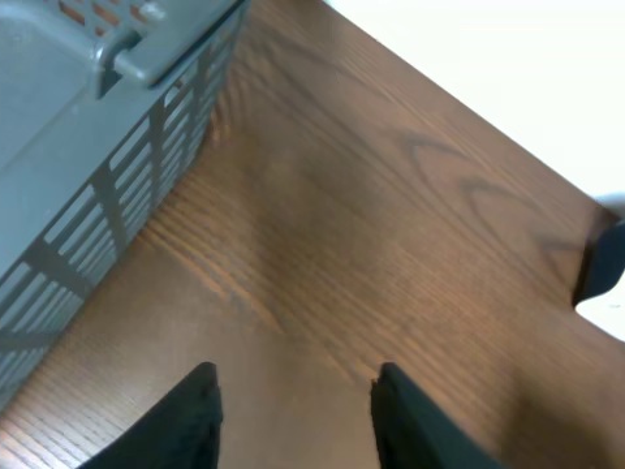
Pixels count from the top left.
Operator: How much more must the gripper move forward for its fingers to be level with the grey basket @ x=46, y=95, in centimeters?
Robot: 29.7 cm
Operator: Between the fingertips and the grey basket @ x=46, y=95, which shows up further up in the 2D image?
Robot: the grey basket @ x=46, y=95
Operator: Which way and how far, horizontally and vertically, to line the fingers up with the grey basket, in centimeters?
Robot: left: 21.0 cm, up: 2.2 cm
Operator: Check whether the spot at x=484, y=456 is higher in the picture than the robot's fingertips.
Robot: no
